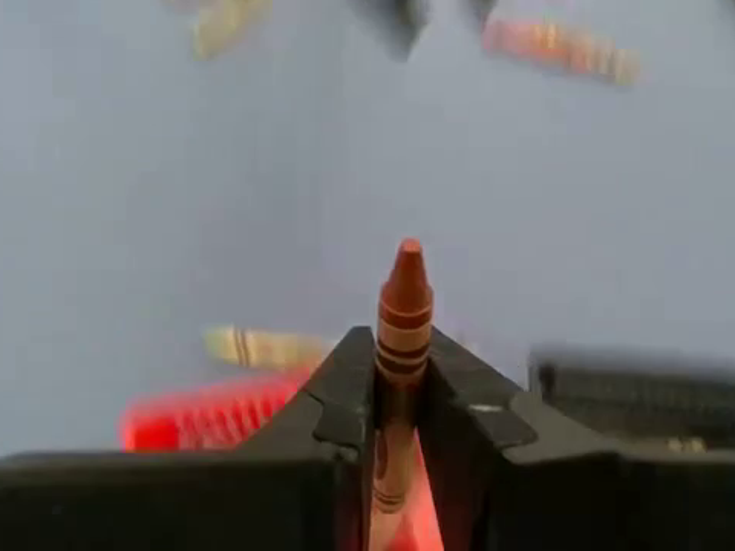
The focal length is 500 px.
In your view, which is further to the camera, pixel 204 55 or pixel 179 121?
pixel 204 55

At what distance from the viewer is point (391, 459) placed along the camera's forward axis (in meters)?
0.098

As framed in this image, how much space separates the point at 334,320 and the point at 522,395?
225 millimetres

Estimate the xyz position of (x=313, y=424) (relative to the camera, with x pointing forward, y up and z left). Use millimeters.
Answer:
(65, -19, 7)

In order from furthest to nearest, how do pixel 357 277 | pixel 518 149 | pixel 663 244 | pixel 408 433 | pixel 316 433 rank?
1. pixel 518 149
2. pixel 663 244
3. pixel 357 277
4. pixel 408 433
5. pixel 316 433

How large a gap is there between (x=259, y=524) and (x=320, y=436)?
0.087 ft

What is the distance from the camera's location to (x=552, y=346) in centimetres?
30.3

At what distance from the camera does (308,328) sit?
292 millimetres

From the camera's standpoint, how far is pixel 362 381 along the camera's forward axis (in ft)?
0.257

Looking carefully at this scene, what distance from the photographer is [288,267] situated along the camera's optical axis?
31.0 cm

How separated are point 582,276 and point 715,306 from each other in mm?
87

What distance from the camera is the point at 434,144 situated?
1.218ft

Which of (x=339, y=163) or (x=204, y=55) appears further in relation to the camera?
(x=204, y=55)

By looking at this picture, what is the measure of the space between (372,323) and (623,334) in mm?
155

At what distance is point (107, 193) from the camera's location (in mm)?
322

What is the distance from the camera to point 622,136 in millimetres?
395

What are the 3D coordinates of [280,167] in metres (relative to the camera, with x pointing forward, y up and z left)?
(0.346, 0.075, 0.061)

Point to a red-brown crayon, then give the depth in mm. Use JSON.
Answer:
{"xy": [401, 345], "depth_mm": 84}
